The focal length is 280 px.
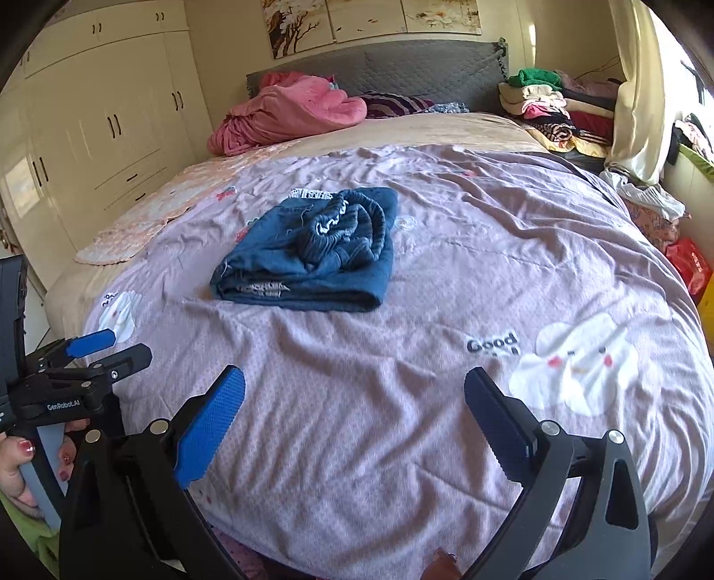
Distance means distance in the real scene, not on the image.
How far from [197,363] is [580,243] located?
1.471 feet

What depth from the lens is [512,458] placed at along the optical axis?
0.06 meters

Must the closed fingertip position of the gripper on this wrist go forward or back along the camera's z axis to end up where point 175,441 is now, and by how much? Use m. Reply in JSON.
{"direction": "back", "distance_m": 0.071}

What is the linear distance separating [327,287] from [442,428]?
15.0cm

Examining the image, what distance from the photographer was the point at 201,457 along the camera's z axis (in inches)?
2.60

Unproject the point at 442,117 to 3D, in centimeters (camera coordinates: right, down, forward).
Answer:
(49.2, -98.7, 124.4)

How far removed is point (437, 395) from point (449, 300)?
3.65 inches

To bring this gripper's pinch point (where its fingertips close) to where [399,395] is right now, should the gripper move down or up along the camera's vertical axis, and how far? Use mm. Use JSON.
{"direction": "down", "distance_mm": 34}

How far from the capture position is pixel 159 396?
0.714 ft

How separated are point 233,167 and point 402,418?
1.18 metres

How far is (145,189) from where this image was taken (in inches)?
71.04

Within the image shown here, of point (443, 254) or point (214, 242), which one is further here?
point (214, 242)

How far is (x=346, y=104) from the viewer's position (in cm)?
131.1

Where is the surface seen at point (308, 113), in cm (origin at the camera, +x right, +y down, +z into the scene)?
(-22.5, -87.2, 110.3)

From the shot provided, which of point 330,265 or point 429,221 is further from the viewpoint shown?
point 429,221

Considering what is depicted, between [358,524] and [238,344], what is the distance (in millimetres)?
185

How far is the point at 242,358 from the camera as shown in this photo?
0.23 metres

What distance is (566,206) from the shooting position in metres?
0.31

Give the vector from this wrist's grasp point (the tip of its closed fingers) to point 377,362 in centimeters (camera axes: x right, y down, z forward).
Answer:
(1.6, 1.3, 6.6)

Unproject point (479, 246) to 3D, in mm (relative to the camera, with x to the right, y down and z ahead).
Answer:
(147, -55, 294)

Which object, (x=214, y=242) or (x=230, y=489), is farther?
(x=214, y=242)

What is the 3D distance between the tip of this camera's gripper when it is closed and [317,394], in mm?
83

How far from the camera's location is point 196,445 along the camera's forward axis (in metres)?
0.06

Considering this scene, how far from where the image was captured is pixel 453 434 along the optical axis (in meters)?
0.15

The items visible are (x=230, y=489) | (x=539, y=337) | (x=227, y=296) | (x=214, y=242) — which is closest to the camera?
(x=230, y=489)

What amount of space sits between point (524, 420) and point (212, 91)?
3.31 m

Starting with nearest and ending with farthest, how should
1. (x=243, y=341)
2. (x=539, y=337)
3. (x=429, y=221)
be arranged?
(x=539, y=337) < (x=243, y=341) < (x=429, y=221)
